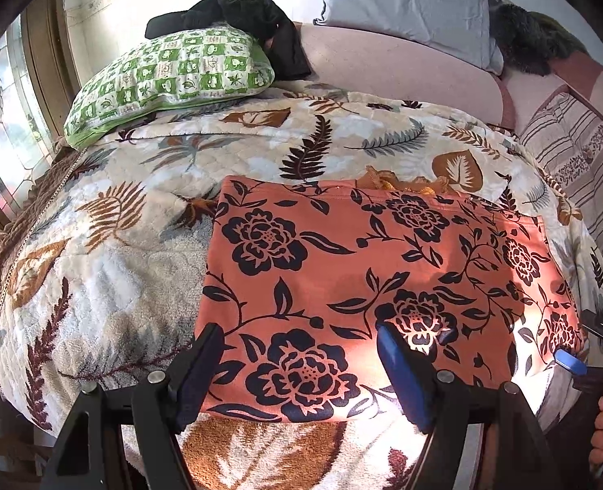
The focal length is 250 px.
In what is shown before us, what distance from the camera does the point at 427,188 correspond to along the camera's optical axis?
31.5cm

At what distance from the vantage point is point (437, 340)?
17.2 cm

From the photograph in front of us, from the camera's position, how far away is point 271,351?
0.170 metres

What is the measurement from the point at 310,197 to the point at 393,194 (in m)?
0.105

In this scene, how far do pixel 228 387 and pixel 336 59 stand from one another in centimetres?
67.5

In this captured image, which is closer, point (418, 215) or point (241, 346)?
point (241, 346)

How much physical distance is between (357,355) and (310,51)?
2.128 feet

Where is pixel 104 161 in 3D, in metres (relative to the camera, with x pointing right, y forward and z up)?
(-0.404, 0.377, 0.182)

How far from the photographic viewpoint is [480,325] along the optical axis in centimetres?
17.7

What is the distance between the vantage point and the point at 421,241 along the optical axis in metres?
0.241

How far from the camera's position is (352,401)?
0.146 m

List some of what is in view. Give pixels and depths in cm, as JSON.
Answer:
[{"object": "green checked pillow", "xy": [169, 78], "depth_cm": 36.8}, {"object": "bed", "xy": [108, 274], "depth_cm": 20.7}]

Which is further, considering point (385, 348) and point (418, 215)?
point (418, 215)

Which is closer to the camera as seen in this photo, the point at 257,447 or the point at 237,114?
the point at 257,447

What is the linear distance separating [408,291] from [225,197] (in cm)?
20.5

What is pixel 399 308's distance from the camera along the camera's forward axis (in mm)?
194

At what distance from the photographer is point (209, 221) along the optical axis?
0.908ft

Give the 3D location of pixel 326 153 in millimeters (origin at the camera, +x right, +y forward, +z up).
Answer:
(40, 377, 146)
